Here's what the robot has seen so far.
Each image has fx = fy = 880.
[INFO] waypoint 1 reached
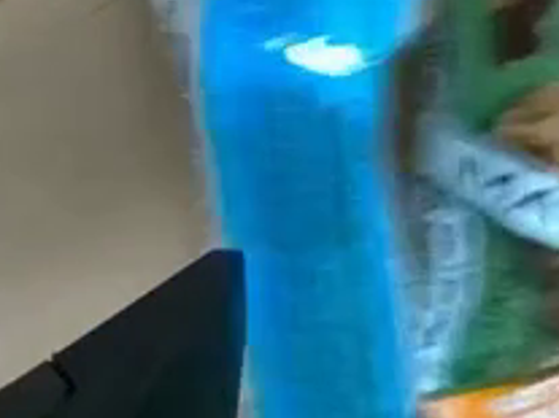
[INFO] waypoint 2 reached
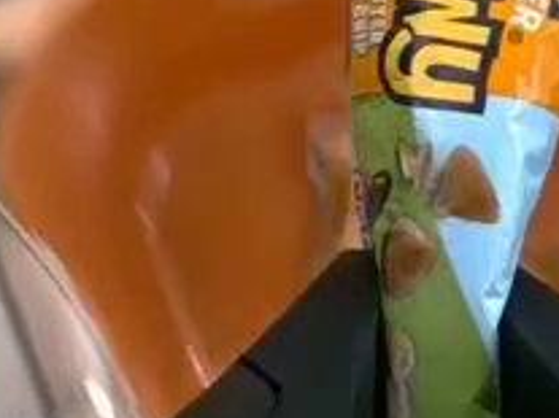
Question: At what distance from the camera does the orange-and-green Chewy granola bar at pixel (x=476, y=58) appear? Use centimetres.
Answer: 9.0 cm

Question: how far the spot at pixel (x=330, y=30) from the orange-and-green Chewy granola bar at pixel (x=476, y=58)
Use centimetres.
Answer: 21.4 cm

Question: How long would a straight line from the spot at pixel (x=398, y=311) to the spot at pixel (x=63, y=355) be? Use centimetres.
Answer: 23.5 cm

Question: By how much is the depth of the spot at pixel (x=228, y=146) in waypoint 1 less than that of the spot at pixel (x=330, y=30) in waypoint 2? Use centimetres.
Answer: 17.5 cm

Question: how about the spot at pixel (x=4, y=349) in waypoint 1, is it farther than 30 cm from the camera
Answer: Nope

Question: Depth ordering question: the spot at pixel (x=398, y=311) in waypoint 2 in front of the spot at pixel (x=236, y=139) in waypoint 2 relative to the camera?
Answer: Yep

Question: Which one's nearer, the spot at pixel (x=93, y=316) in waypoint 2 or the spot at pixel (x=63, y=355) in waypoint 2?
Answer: The spot at pixel (x=93, y=316) in waypoint 2

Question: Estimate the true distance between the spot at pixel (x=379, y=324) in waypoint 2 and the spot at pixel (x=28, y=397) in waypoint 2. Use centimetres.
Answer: 24.0 cm

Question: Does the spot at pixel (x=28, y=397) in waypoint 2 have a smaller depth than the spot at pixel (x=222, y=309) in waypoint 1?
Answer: Nope

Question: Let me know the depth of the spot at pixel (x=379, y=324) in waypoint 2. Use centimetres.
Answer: 8.6 cm

